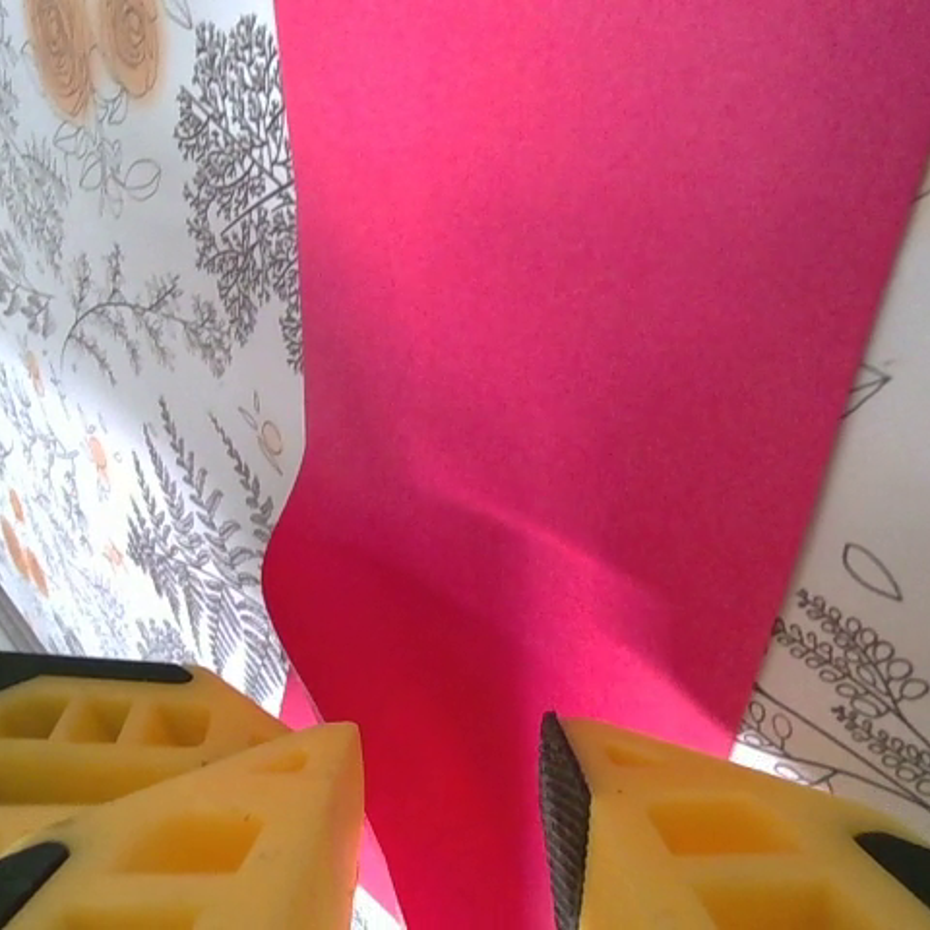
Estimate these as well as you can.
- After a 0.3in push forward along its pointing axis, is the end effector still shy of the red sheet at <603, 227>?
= Yes.
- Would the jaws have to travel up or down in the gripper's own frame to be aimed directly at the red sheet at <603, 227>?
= Up.
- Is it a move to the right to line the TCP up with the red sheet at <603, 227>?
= Yes.
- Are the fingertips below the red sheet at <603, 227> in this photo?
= Yes.
